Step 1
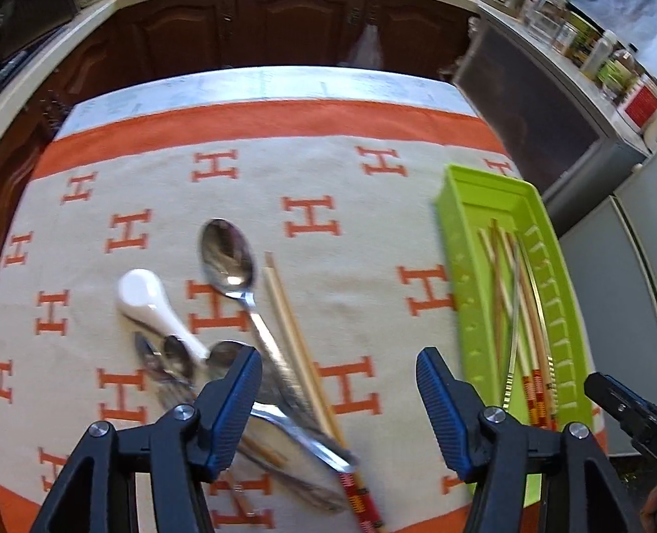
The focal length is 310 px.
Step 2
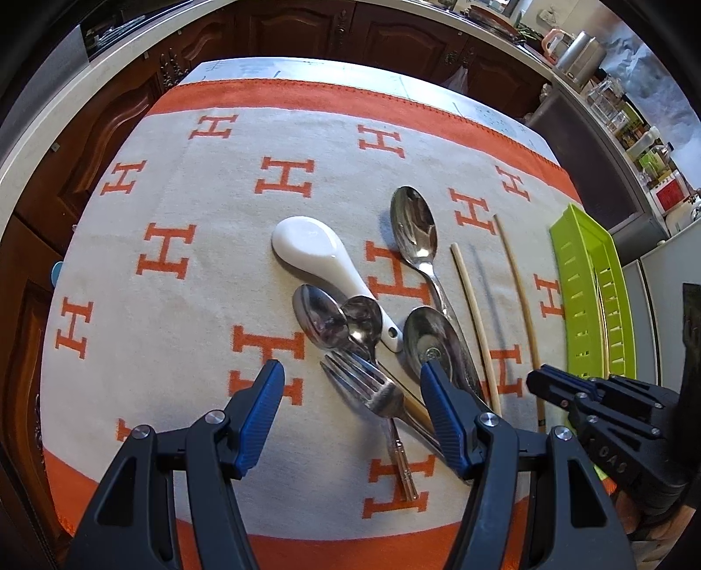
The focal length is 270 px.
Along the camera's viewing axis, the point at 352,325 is sixteen centimetres out.
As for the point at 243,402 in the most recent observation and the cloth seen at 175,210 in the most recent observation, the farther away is the cloth seen at 175,210 in the most recent observation.
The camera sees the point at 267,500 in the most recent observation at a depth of thirteen centimetres.
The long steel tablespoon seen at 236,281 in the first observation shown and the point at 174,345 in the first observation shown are seven centimetres apart.
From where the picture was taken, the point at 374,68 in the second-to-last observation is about eighty-two centimetres away.
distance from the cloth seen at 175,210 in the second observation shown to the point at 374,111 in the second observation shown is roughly twenty-four centimetres
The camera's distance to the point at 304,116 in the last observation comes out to twenty-four centimetres.
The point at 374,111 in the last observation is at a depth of twenty-six centimetres.
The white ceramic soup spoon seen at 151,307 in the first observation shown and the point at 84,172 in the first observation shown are twenty-three centimetres apart.
